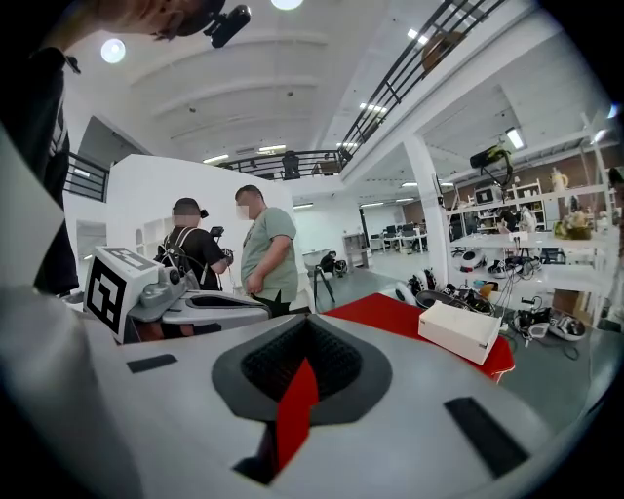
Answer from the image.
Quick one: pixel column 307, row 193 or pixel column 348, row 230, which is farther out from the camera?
Pixel column 348, row 230
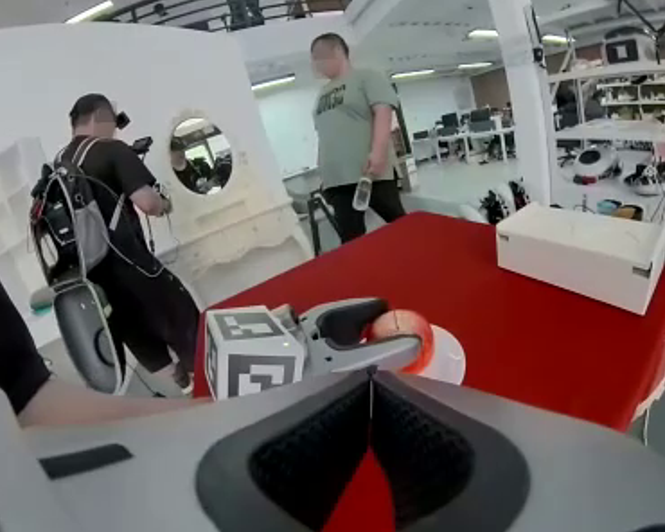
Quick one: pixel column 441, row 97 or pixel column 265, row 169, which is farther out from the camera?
Pixel column 441, row 97
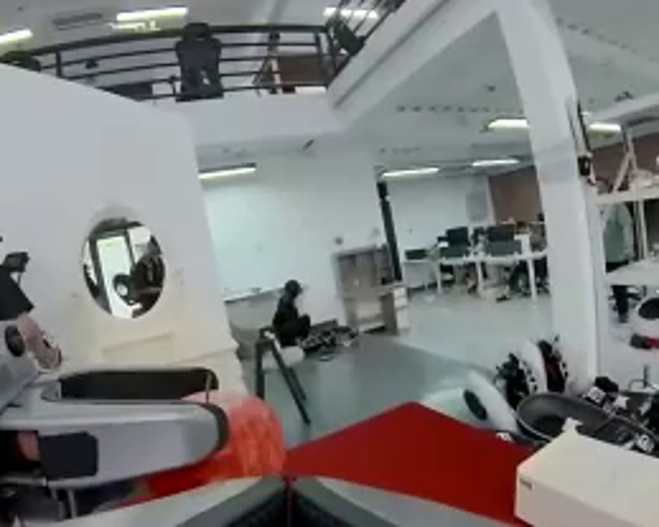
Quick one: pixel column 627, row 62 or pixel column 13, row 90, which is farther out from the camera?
Pixel column 627, row 62
